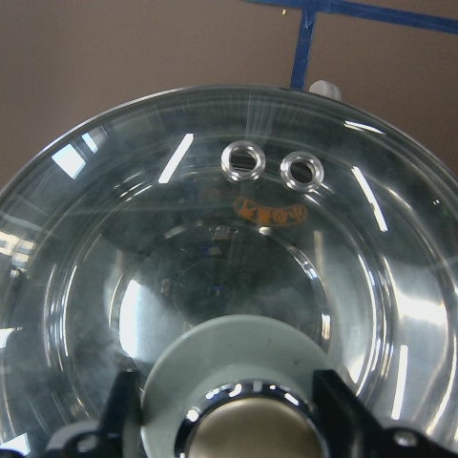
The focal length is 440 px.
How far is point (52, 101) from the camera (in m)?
0.305
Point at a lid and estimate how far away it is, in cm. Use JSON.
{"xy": [188, 207], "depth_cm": 21.3}
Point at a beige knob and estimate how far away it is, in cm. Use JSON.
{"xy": [248, 426], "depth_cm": 11.8}
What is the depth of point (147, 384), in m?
0.141
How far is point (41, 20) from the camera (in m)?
0.302
